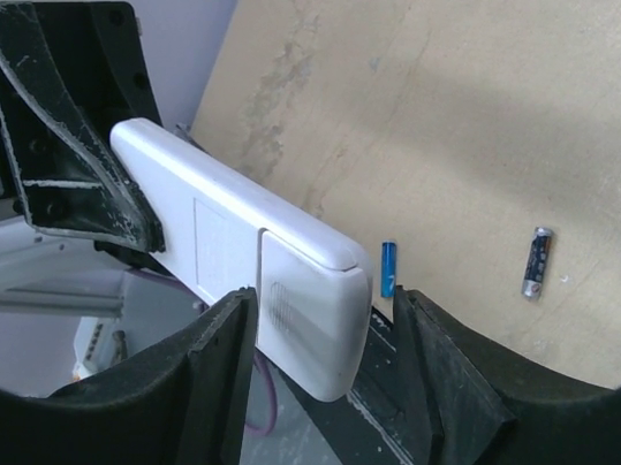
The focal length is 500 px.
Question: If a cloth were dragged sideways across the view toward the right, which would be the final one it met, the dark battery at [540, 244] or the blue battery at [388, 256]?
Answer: the dark battery

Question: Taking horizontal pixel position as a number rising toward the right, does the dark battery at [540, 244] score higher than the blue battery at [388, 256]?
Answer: yes

